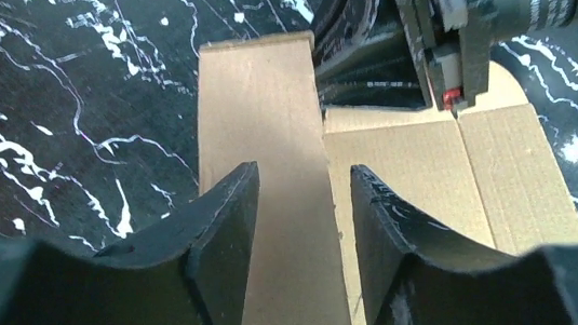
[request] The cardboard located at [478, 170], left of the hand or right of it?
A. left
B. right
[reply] B.
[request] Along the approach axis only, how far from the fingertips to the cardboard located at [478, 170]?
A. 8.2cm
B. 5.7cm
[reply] B.
